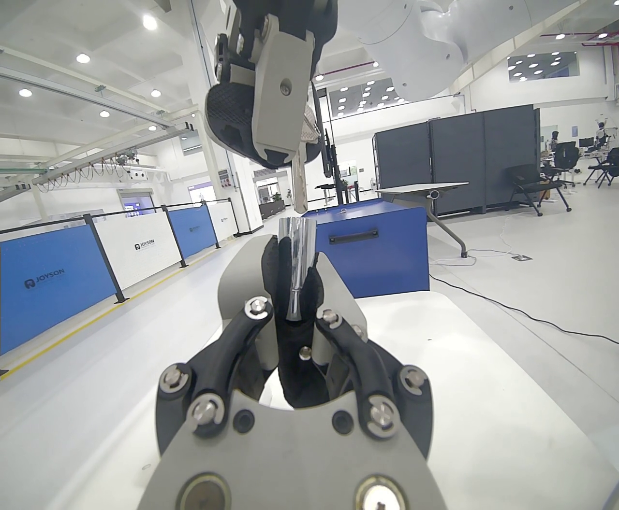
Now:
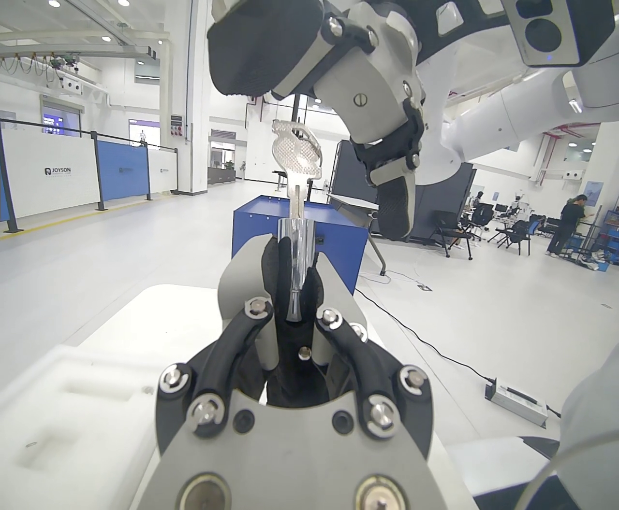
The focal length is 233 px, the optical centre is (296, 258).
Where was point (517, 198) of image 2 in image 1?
[601, 125]
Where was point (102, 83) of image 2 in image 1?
[160, 165]
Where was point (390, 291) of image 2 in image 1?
[479, 272]
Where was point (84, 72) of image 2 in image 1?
[144, 161]
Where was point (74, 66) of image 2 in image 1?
[135, 159]
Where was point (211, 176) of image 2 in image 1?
[263, 211]
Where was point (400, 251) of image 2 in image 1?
[479, 225]
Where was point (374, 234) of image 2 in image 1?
[442, 216]
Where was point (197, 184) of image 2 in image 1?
[253, 222]
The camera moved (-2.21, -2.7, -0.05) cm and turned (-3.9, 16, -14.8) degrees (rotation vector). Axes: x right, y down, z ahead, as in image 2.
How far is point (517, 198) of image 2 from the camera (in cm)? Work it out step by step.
Match in image 1: (601, 125)
Lens distortion: too large to triangulate
Depth by eye ≈ 572.0 cm
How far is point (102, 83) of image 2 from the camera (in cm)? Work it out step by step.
Match in image 1: (160, 165)
Lens distortion: too large to triangulate
Depth by eye ≈ 500.9 cm
